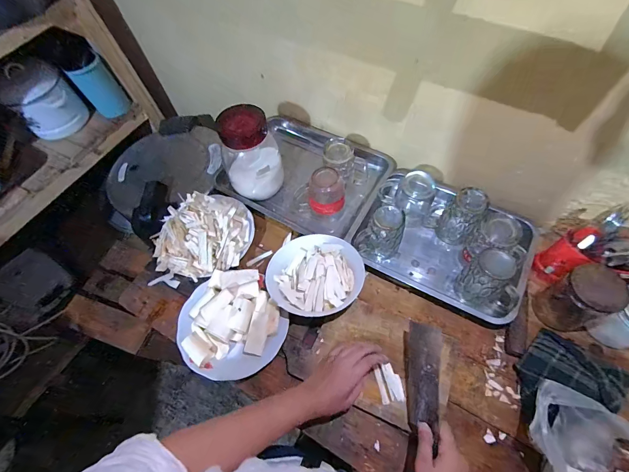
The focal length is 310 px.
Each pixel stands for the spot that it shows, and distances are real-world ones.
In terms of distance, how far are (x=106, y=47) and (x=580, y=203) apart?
127.2 cm

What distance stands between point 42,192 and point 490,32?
1204mm

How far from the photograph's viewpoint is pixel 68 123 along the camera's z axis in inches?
40.32

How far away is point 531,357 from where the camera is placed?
1.796 ft

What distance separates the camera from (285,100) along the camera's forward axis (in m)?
0.85

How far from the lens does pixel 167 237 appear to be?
26.02 inches

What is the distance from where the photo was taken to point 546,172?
0.59 metres

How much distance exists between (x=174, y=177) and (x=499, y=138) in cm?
90.1

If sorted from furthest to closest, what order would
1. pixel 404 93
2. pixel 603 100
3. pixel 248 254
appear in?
pixel 248 254
pixel 404 93
pixel 603 100

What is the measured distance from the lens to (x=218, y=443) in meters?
0.38

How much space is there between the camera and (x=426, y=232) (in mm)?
717

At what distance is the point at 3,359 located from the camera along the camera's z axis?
3.510 ft

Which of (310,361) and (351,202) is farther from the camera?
(351,202)

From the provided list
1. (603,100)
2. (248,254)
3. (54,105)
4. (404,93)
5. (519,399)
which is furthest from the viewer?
(54,105)

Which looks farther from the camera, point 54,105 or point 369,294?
point 54,105

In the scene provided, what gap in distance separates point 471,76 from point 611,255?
386 millimetres

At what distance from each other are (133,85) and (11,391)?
45.64 inches

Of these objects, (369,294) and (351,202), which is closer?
(369,294)

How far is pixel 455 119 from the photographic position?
0.59 m

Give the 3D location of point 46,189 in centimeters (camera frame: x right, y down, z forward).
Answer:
(-81.4, -14.1, 95.4)

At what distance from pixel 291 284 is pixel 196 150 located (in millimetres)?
648

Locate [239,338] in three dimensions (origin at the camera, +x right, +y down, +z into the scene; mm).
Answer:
(-144, 197, 604)

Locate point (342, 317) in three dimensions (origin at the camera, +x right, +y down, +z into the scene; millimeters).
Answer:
(56, 160, 620)
